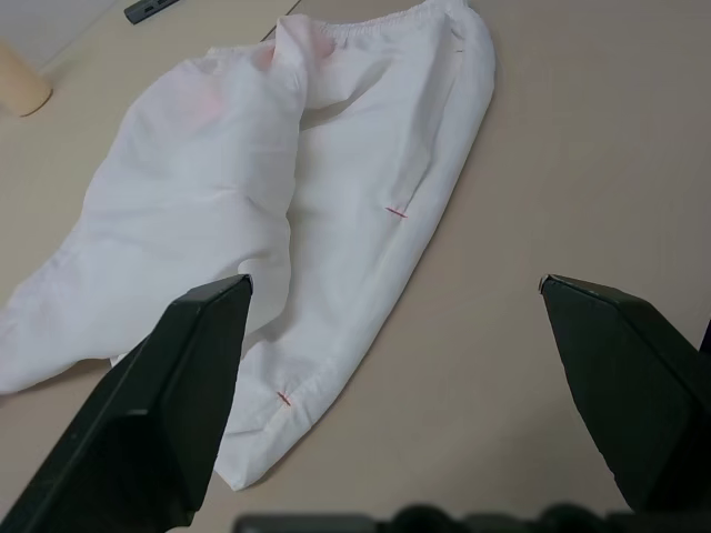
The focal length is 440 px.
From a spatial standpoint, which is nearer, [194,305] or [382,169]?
[194,305]

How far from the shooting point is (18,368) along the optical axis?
0.258 m

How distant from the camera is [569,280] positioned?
0.094 meters

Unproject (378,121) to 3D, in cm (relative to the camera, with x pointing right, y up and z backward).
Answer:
(1.3, 8.7, -26.1)

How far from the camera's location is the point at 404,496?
15.7cm

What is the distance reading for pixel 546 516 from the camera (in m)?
0.051

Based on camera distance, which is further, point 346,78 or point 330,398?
point 346,78

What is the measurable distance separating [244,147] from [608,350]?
7.96 inches

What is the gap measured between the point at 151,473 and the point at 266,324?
0.152 metres

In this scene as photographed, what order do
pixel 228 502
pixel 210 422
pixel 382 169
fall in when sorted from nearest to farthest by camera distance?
pixel 210 422 → pixel 228 502 → pixel 382 169

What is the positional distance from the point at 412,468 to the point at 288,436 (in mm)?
54

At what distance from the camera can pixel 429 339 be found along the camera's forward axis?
18.6 centimetres

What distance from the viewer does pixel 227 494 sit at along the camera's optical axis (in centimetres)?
18.1

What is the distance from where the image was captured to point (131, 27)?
0.579m

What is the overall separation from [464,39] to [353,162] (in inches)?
4.71

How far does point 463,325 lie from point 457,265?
31 mm

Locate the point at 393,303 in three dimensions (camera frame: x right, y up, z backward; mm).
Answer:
(17, -17, -200)

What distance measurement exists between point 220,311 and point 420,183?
17.3 centimetres

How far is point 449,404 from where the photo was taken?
0.549ft

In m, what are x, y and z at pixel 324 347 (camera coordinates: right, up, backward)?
(-0.014, -0.036, -0.197)

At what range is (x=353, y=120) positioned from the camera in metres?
0.268

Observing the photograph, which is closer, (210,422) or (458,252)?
(210,422)

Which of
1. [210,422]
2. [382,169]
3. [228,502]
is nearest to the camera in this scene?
[210,422]
